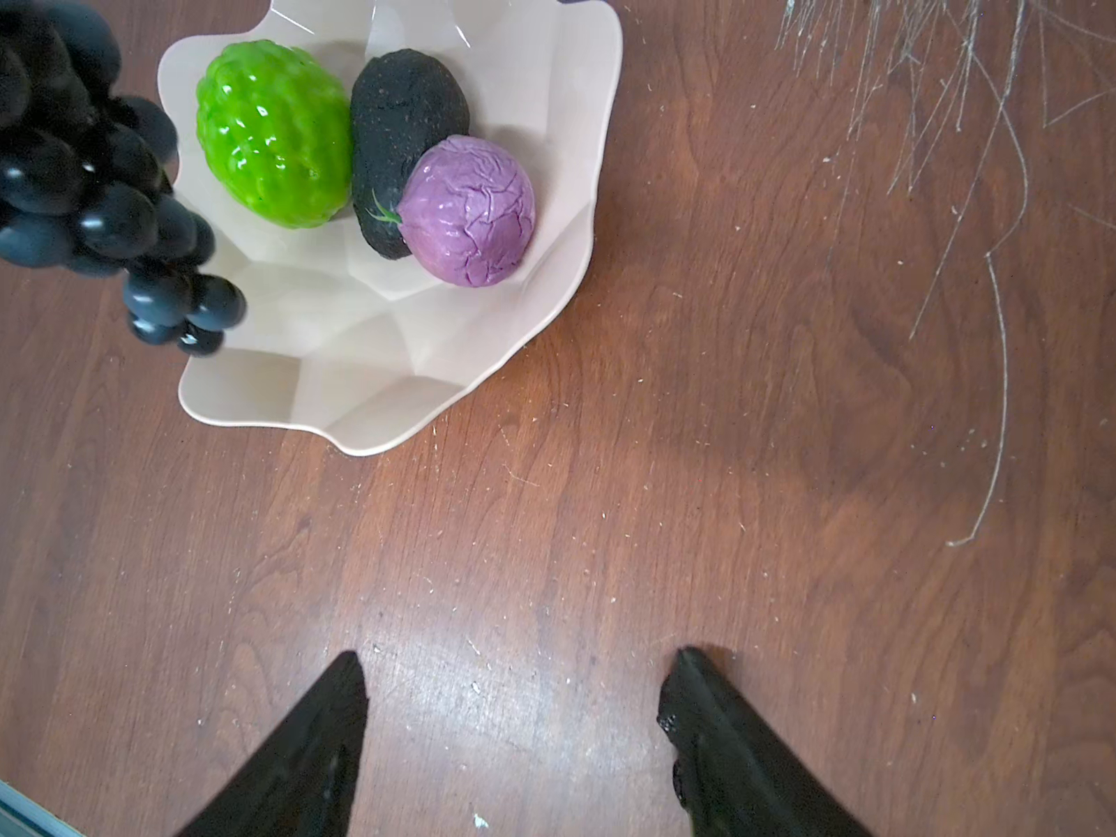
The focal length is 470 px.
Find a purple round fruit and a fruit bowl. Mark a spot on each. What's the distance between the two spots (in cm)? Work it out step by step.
Purple round fruit: at (469, 201), depth ≈ 19.1 cm
Fruit bowl: at (361, 344), depth ≈ 25.6 cm
Offset in the image plane ≈ 8.0 cm
Depth offset = 25.6 − 19.1 = 6.5 cm
Total distance = √(offset in the image plane² + depth offset²) = √(8.0² + 6.5²) = 10.3 cm
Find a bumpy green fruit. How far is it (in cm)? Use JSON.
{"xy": [273, 109], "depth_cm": 21.1}
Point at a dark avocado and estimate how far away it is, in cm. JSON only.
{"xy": [408, 100], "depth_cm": 21.7}
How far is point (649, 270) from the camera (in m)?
0.23
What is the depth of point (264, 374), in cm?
23.5
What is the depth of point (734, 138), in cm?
23.2
